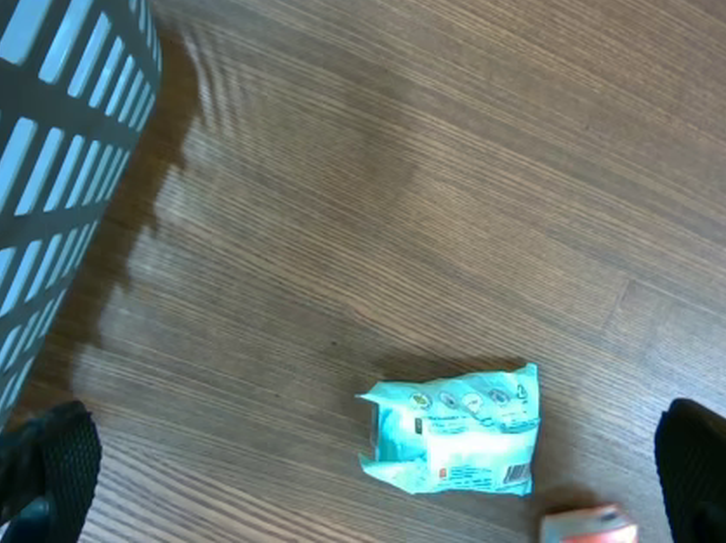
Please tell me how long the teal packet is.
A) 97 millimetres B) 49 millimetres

A

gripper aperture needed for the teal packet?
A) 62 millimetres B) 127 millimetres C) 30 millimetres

A

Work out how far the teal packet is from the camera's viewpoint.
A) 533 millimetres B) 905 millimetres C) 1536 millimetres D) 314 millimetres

D

